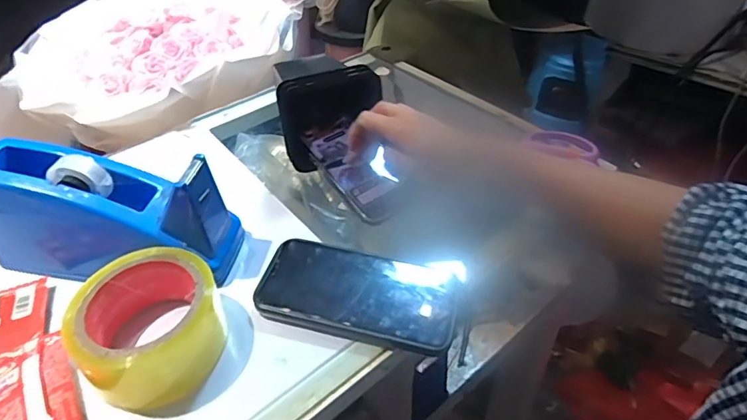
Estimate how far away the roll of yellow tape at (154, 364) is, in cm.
37.1
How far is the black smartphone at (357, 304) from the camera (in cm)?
41.1
